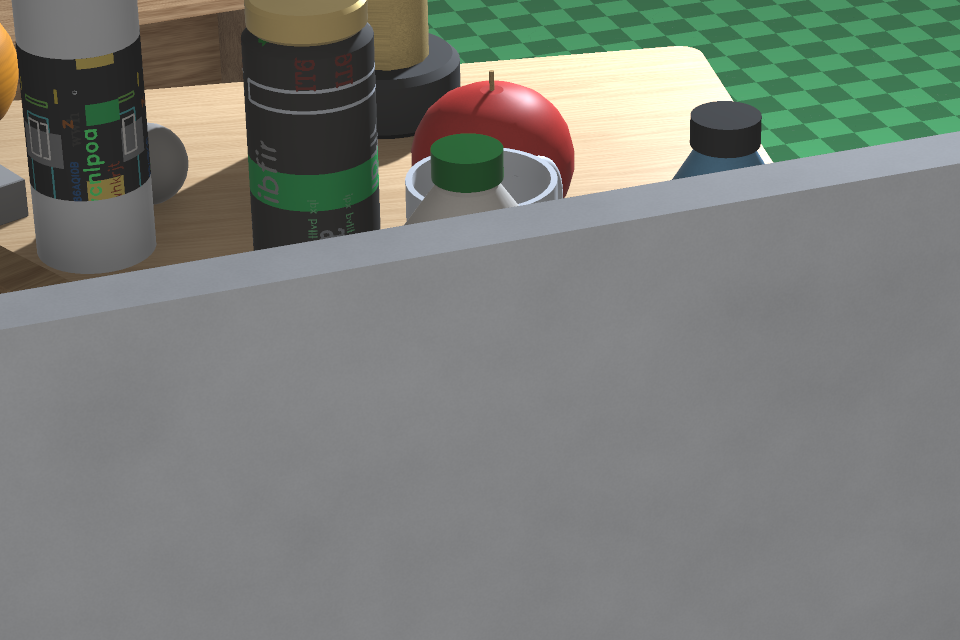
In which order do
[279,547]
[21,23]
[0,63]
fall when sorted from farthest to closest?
[0,63]
[21,23]
[279,547]

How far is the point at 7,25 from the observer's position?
243.0 centimetres

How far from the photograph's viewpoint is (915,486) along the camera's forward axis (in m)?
0.843

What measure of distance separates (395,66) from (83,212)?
226 mm

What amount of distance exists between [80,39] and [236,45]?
1418 mm

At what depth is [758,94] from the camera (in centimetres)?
309.3

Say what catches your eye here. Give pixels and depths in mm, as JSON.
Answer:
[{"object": "jar", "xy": [310, 120], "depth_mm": 1266}]

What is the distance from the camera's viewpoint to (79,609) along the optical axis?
0.759 m

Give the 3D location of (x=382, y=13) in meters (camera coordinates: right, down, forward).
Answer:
(-0.053, -0.165, 1.476)

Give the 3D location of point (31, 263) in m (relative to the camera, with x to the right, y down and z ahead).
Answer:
(-0.220, -0.028, 1.344)

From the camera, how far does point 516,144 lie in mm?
1342

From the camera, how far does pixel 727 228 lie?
2.546 feet

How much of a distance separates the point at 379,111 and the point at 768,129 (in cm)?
157.2

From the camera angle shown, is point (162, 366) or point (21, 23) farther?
point (21, 23)

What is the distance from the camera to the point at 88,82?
131.1 centimetres

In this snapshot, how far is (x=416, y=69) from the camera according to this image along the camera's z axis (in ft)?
4.894

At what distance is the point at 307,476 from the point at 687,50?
0.875 meters
